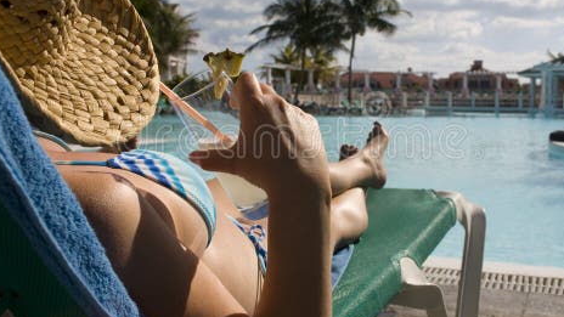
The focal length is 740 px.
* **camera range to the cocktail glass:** 68.6 cm
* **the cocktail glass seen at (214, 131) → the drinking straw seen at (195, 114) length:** 3.3 cm
